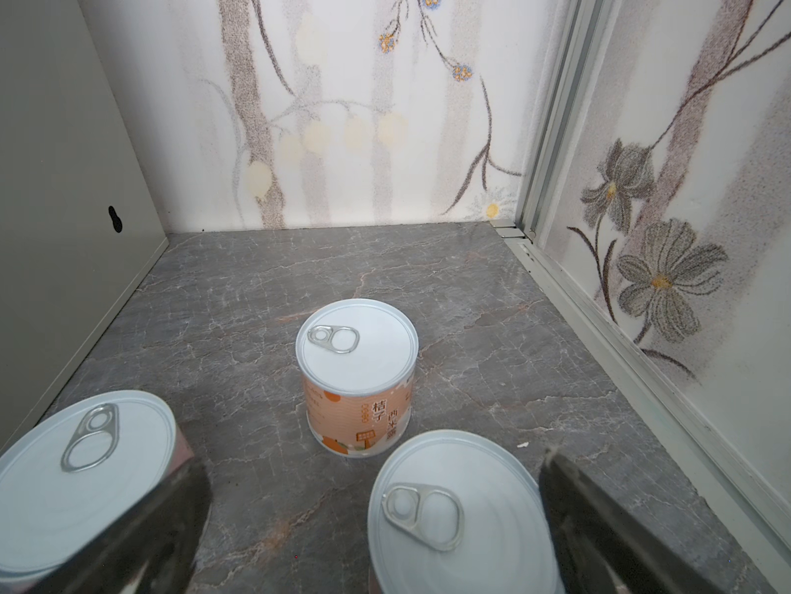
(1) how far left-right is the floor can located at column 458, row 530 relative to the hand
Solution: 3.4 cm to the right
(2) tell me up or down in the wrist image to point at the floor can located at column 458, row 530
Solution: down
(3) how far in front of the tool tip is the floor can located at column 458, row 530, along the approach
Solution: approximately 1.4 cm
